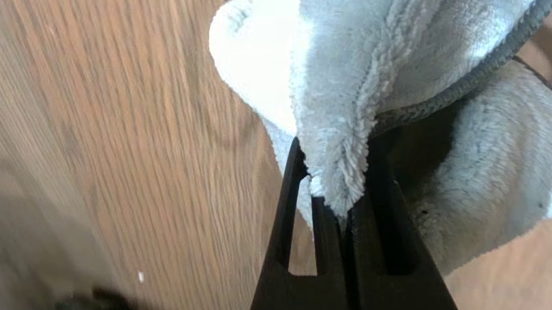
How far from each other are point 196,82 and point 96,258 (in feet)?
0.835

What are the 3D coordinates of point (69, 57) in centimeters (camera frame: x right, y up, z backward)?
(-13.7, 6.5, -29.7)

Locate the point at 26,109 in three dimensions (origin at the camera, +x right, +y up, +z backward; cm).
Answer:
(-18.9, 3.5, -34.2)

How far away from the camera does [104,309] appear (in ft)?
1.444

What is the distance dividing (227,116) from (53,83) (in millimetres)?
133

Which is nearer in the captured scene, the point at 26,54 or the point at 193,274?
the point at 26,54

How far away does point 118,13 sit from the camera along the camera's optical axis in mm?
264

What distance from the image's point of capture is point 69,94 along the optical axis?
316mm

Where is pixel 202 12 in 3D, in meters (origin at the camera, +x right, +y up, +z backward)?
(-0.041, 0.079, -0.245)

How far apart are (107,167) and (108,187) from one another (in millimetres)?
23

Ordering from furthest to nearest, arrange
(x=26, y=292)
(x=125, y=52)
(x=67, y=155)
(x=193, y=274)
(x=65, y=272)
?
(x=26, y=292) → (x=65, y=272) → (x=193, y=274) → (x=67, y=155) → (x=125, y=52)

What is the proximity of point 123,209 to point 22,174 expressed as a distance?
0.100 m

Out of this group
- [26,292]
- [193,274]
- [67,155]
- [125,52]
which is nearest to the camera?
[125,52]

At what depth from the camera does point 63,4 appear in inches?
10.77

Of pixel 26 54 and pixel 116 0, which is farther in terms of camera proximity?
pixel 26 54

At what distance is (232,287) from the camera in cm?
39.3

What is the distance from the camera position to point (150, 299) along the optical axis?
454 mm

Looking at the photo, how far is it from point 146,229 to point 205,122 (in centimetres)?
14.2

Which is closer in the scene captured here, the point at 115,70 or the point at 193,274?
the point at 115,70

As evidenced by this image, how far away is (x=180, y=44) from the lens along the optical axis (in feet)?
0.860

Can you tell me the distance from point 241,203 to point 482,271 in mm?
174

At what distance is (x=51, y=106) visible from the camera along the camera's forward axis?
13.02 inches

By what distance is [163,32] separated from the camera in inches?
10.27
